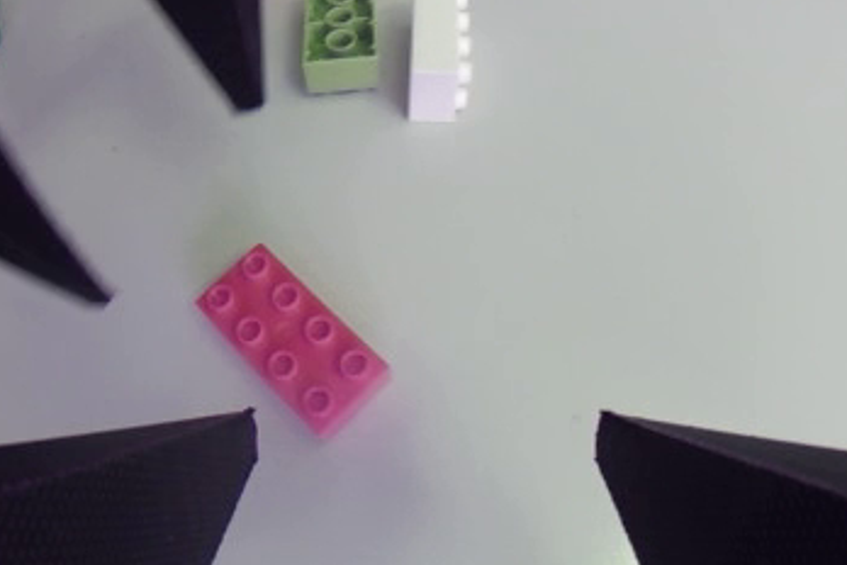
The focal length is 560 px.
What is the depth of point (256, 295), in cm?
17.3
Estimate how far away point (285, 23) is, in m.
0.247
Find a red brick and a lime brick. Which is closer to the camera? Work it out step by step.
Red brick: at (290, 337), depth ≈ 16.9 cm
Lime brick: at (337, 25), depth ≈ 21.9 cm
Depths: 16.9 < 21.9
Answer: red brick
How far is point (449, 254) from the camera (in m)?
0.204
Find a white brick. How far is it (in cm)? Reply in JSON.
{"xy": [436, 49], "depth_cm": 20.3}
